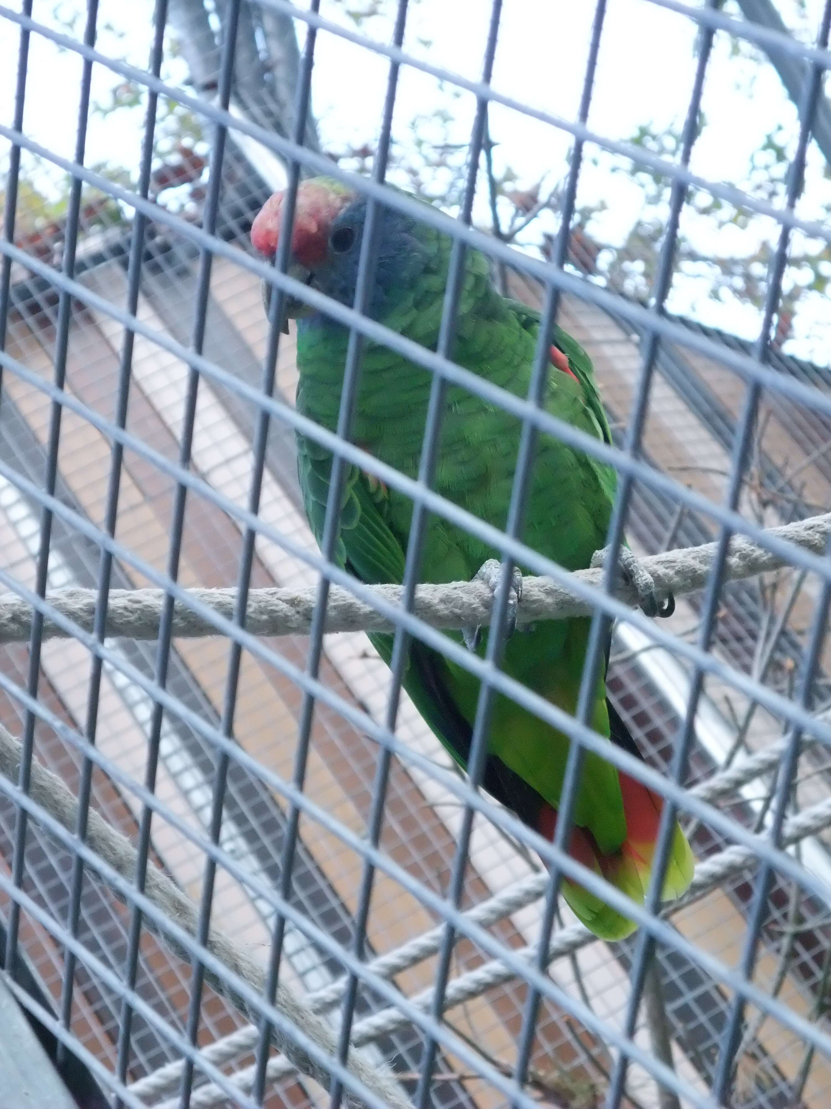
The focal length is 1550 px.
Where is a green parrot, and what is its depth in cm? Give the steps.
Position in the image: (479, 494)
Edges: (324, 178), (628, 932)
Span in the image = sqrt((628 - 324)^2 + (932 - 178)^2) = 813 px
Physical span ≈ 32.0 cm
Depth = focal length * physical span / span in the image = 1550 * 32.0 / 813 = 61.0 cm
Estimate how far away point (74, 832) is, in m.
0.411
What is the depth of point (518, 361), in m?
0.594
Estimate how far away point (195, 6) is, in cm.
78.7
